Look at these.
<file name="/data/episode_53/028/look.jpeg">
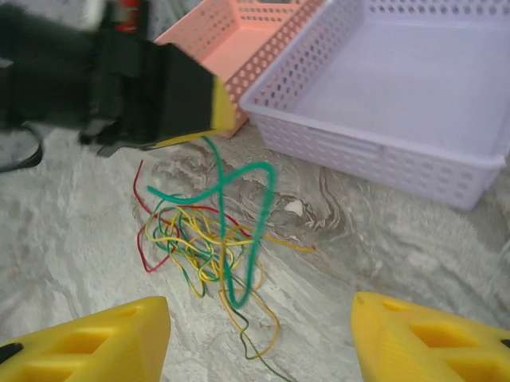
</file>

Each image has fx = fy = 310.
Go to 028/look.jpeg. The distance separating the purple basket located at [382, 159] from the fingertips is 23.7 centimetres.
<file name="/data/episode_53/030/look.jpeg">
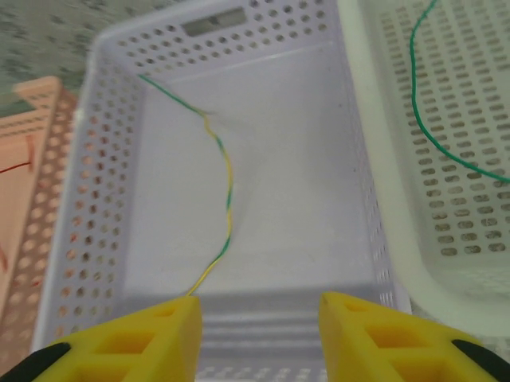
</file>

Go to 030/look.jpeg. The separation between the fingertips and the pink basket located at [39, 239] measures 27.4 centimetres.
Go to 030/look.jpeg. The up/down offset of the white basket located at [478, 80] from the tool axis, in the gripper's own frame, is 4.5 centimetres up.
